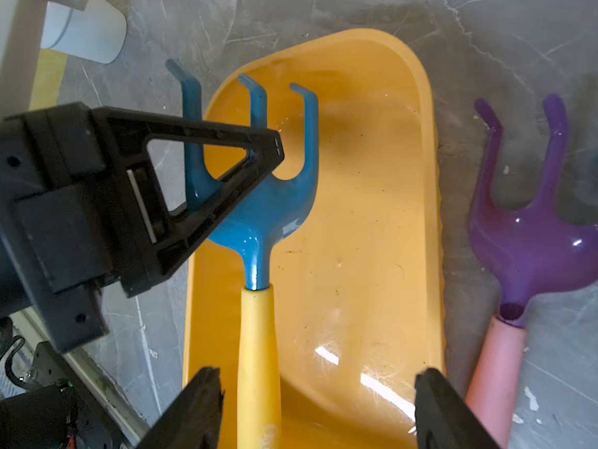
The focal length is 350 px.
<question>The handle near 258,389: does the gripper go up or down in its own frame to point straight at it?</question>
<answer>down</answer>
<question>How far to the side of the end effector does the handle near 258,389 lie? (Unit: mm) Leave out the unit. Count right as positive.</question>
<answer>-26</answer>
